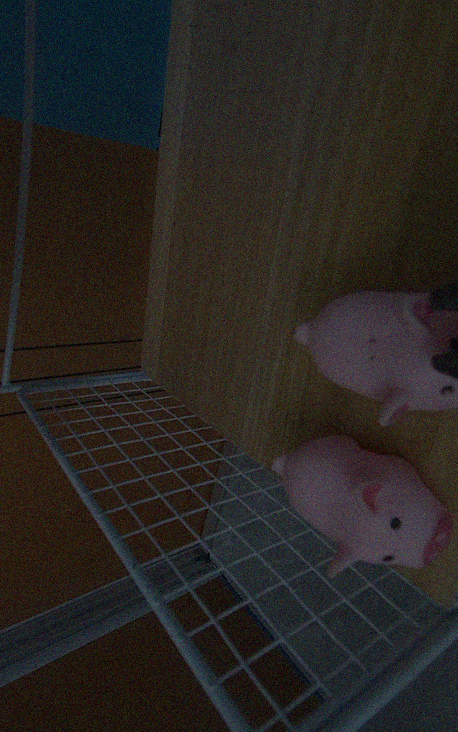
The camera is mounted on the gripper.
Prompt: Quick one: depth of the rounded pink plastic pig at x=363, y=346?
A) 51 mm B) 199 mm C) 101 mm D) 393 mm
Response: C) 101 mm

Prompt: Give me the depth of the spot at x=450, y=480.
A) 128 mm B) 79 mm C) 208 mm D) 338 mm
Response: A) 128 mm

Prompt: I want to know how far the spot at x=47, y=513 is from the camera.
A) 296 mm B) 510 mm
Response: B) 510 mm

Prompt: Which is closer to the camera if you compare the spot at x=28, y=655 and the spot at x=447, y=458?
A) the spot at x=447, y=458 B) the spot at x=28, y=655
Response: A) the spot at x=447, y=458

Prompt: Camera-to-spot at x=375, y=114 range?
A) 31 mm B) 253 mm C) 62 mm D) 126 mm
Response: D) 126 mm

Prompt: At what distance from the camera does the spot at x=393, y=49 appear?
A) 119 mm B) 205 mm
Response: A) 119 mm

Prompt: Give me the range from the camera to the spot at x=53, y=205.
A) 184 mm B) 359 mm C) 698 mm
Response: B) 359 mm

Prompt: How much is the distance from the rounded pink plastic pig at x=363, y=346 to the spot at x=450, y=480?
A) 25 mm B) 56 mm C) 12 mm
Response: B) 56 mm

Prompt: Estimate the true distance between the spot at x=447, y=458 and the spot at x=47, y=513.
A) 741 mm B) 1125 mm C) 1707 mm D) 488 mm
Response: D) 488 mm

